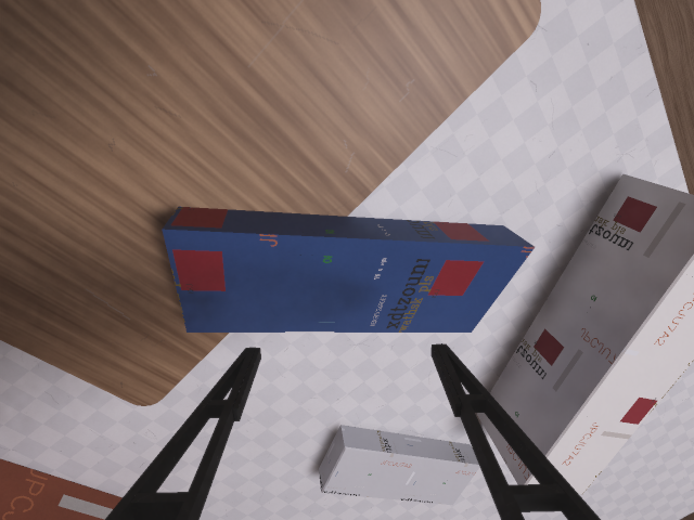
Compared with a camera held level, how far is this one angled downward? 63 degrees
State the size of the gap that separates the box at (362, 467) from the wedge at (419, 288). 6.7 cm
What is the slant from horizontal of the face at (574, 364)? 90 degrees
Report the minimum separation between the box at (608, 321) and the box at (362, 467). 2.6 cm
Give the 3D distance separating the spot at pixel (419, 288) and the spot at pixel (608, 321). 8.9 cm
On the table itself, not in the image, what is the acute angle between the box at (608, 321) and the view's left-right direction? 71 degrees
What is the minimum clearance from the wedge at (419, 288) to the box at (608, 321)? 3.4 cm
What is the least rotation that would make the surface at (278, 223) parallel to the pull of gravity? 0 degrees
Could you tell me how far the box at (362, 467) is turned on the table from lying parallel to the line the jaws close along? 22 degrees
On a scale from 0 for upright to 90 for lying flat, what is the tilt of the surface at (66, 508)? 0 degrees
